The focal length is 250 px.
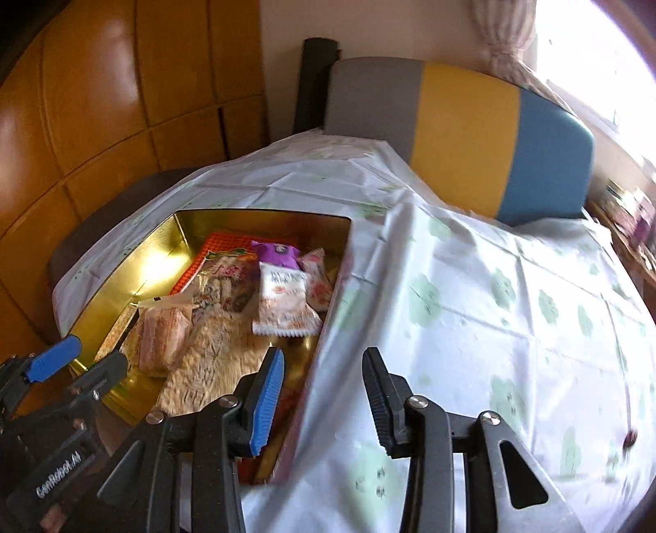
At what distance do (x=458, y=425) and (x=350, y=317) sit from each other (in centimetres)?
18.6

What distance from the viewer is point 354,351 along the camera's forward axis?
223mm

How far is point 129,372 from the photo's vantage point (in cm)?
18.4

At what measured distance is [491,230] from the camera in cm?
36.6

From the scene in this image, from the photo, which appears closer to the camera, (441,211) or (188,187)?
(441,211)

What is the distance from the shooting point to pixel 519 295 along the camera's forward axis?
26.7 centimetres

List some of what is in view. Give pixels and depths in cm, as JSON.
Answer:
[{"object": "clothed table", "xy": [512, 295], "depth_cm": 26.6}, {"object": "pink wrapper", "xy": [318, 278], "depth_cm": 25.4}]

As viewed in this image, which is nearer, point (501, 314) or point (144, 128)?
point (501, 314)

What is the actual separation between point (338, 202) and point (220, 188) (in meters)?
0.270

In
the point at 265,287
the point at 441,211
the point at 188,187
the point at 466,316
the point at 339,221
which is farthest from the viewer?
the point at 188,187

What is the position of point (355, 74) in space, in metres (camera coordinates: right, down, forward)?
(0.131, -0.827, 0.716)

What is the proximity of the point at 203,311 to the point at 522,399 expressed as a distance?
0.337 m

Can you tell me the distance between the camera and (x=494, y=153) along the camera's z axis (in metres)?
0.641

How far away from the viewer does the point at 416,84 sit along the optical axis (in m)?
0.642

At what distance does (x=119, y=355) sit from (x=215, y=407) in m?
0.095

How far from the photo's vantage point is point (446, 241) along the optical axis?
332mm

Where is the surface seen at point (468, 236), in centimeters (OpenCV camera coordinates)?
(22.5, -7.7, 33.6)

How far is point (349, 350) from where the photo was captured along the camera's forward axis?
0.225m
